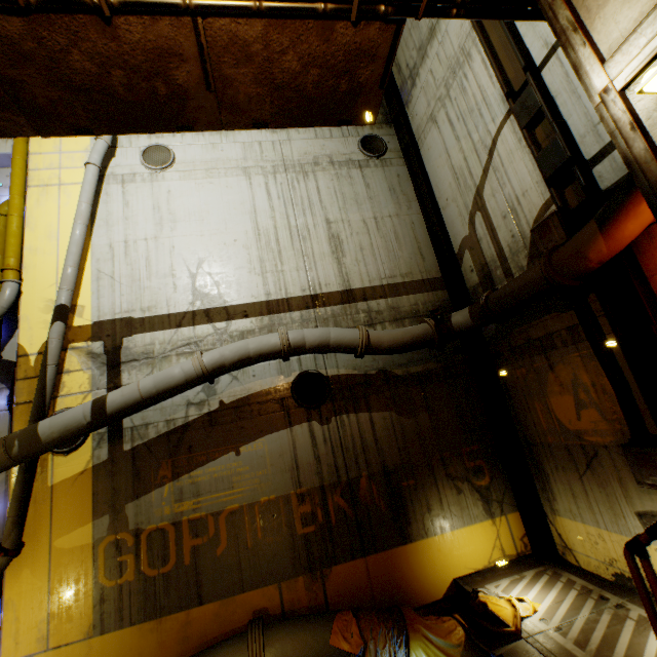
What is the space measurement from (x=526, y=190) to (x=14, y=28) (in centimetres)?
678

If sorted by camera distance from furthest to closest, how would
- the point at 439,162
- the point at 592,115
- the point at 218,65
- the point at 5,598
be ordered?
1. the point at 439,162
2. the point at 5,598
3. the point at 592,115
4. the point at 218,65

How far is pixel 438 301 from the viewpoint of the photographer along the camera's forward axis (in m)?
8.11

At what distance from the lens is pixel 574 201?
487 centimetres

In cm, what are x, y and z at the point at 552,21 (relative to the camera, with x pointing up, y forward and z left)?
(208, 222, -151)

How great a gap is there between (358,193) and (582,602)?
29.9 ft

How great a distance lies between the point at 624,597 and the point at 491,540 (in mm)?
2118

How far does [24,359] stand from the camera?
21.2 ft

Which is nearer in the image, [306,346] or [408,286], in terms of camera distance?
[306,346]

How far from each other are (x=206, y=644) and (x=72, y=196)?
31.1ft

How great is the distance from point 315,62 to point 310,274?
15.1ft

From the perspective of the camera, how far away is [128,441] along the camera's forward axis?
20.6 ft

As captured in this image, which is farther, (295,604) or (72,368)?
(72,368)

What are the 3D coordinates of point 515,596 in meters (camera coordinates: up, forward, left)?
(-4.39, 5.37, -3.06)

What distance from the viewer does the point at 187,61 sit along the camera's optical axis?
3283 mm

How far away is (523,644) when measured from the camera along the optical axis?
4.37 m

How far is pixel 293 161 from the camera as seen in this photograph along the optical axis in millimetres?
8789

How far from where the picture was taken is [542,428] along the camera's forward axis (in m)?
6.18

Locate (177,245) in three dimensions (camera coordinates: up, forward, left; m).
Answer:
(1.92, 7.62, 3.51)

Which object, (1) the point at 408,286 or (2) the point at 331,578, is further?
(1) the point at 408,286

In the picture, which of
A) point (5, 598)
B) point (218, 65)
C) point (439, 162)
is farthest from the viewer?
point (439, 162)

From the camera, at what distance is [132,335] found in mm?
6883

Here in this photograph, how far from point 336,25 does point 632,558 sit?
5.81 metres
